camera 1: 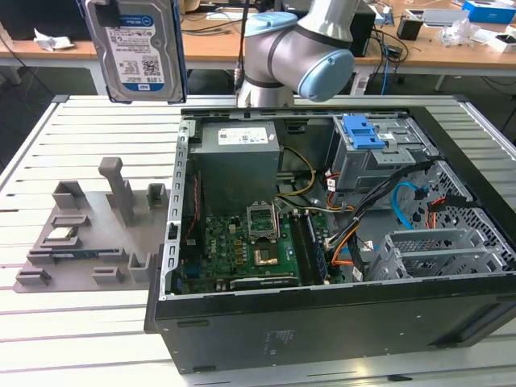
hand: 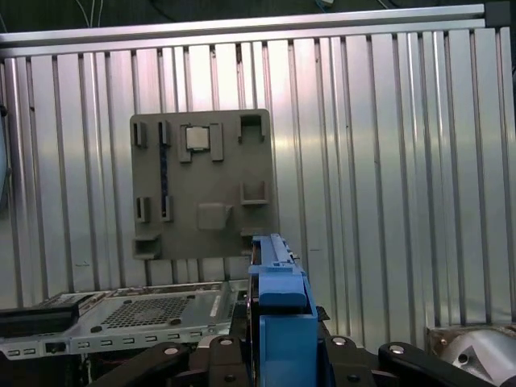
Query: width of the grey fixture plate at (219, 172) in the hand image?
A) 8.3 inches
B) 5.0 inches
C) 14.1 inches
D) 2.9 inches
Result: A)
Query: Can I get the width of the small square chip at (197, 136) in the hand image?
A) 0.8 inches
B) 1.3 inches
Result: B)
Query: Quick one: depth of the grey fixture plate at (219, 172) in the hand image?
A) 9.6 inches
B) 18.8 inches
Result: B)
